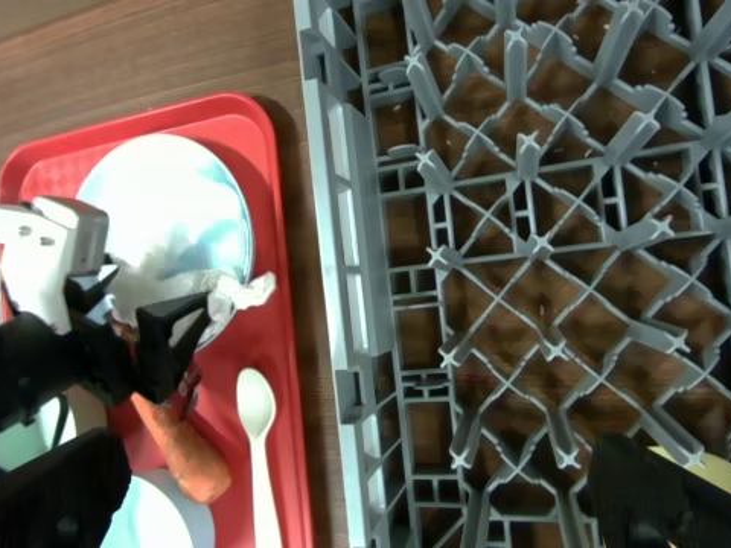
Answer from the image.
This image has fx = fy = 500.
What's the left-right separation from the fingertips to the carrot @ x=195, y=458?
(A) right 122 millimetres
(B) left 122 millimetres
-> (B) left 122 millimetres
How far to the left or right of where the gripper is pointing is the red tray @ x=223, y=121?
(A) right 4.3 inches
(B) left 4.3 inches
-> (B) left 4.3 inches
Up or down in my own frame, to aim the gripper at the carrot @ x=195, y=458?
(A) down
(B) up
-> (A) down
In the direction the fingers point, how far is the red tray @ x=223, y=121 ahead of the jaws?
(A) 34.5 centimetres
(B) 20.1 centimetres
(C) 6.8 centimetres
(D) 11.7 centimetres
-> (A) 34.5 centimetres
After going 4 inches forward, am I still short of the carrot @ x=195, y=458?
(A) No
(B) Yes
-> (B) Yes
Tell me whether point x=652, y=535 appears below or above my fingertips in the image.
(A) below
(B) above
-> (A) below
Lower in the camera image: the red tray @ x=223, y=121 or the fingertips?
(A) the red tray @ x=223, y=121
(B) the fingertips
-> (B) the fingertips
